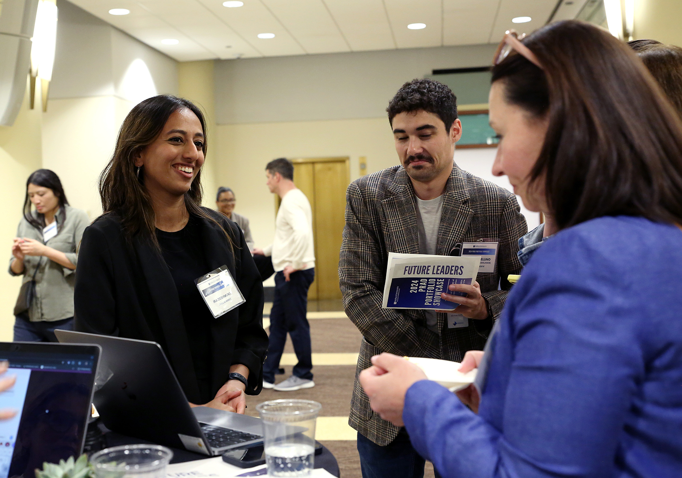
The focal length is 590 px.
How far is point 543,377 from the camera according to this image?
0.67 meters

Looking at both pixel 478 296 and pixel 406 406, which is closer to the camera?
pixel 406 406

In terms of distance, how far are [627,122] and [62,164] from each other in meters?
8.08

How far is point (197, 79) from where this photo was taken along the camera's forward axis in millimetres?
9891

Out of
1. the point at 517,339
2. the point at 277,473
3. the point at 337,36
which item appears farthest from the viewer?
the point at 337,36

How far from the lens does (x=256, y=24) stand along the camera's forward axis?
804 centimetres

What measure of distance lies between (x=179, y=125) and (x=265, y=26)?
22.3 ft

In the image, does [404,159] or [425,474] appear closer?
[404,159]

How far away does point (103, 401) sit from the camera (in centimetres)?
124

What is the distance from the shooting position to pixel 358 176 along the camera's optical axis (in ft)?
33.0

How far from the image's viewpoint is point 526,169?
80 centimetres

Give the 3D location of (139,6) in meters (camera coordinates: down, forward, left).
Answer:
(-2.78, 7.07, 2.40)

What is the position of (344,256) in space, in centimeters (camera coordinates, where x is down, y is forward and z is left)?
(6, 192, -1)

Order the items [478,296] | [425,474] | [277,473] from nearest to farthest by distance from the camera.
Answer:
[277,473]
[478,296]
[425,474]

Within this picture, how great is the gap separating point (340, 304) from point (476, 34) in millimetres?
4727

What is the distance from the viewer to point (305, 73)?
10133 millimetres

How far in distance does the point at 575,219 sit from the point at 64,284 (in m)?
3.93

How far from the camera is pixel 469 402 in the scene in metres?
1.02

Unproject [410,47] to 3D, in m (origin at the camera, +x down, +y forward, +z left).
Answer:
(-3.13, 9.71, -1.13)

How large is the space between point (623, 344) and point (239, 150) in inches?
397

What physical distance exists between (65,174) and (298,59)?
4334 millimetres

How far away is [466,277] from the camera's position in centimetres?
166

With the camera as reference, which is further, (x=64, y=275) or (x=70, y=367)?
(x=64, y=275)
